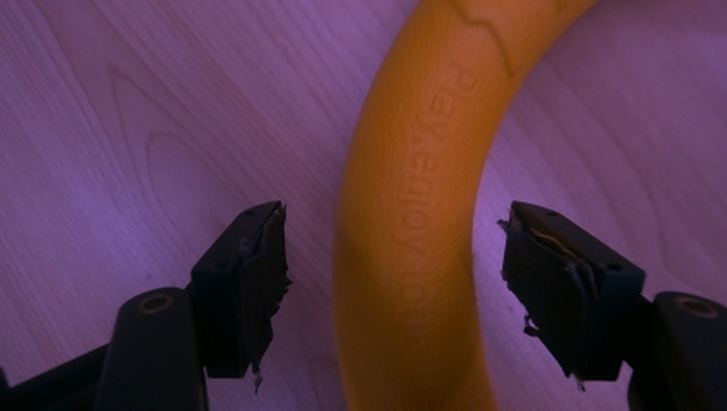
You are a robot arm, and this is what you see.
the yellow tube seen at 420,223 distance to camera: 4 inches
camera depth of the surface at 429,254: 4 inches
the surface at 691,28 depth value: 5 inches
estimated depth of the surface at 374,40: 5 inches
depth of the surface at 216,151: 5 inches
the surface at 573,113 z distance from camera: 5 inches
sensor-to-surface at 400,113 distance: 4 inches
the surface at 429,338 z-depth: 4 inches
